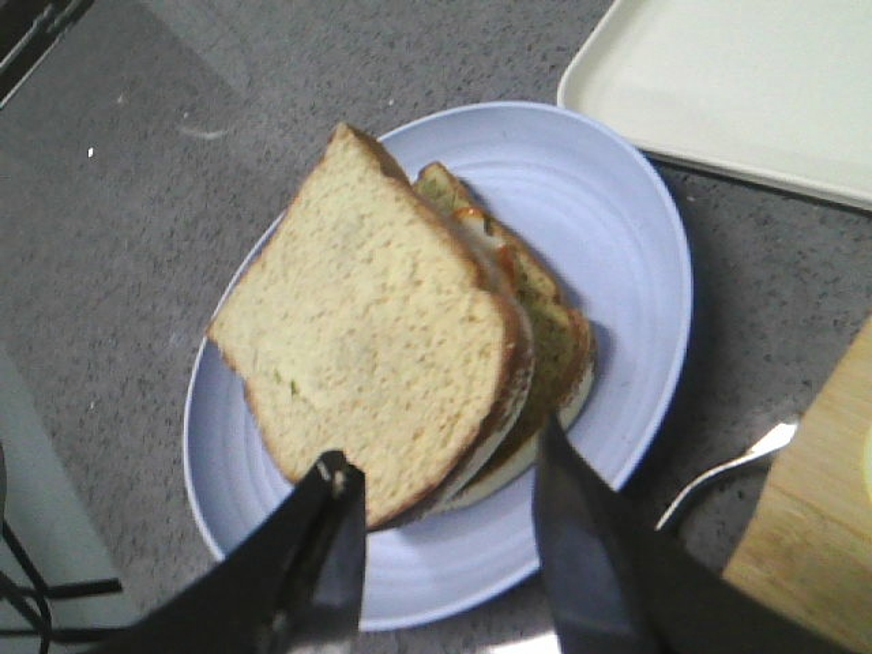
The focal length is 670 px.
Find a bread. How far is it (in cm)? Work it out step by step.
Position in the image: (374, 337)
Opposite edges: (292, 479), (456, 227)
Size in the image = √((456 − 292)² + (479 − 227)²) = 301 px
Physical size ≈ 10.9 cm
Depth = focal length × physical size ÷ size in the image = 670 × 10.9 ÷ 301 = 24.3 cm
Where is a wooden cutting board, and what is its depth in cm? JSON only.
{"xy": [804, 552], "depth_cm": 17.4}
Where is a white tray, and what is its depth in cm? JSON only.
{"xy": [750, 89], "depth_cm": 26.1}
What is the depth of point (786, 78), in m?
0.256
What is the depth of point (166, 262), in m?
0.415
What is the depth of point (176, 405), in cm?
34.4
